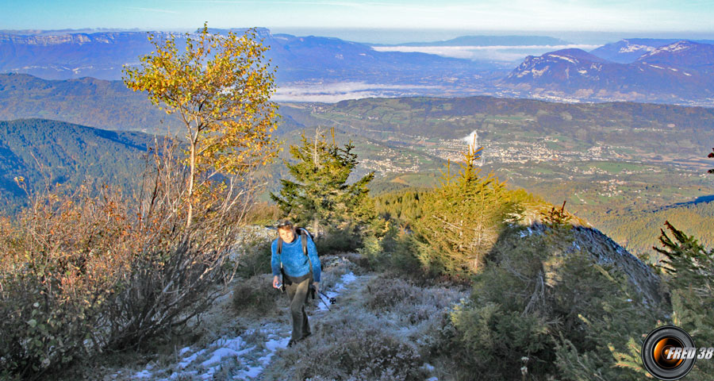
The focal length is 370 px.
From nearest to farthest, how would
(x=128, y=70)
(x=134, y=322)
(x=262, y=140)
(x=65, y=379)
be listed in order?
1. (x=65, y=379)
2. (x=134, y=322)
3. (x=128, y=70)
4. (x=262, y=140)

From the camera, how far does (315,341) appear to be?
5484 mm

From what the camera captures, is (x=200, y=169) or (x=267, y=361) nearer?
(x=267, y=361)

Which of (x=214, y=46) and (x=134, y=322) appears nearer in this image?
(x=134, y=322)

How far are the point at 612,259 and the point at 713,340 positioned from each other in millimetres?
10082

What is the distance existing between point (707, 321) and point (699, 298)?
39cm

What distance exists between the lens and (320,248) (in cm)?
1612

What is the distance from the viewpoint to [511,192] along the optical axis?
10359 mm

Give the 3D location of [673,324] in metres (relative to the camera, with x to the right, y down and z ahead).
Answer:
(2.12, 0.89, 2.45)

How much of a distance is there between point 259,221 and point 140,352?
12.2m

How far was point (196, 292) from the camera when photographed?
18.1 feet

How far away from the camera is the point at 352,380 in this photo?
4.29 m

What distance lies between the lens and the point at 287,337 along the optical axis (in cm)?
604

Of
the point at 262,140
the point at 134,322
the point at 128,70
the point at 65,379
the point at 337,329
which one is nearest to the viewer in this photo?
the point at 65,379

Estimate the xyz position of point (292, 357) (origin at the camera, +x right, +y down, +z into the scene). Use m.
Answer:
(-0.90, 2.32, 5.09)

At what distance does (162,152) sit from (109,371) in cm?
324

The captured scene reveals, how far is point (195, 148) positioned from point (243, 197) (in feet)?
6.41

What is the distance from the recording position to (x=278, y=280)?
5.47 metres

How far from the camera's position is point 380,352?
185 inches

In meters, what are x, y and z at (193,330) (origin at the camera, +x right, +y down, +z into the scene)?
(-2.58, 2.21, 5.79)

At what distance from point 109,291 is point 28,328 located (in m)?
0.70

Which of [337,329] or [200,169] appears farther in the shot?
[200,169]

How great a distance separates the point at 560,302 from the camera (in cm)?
425
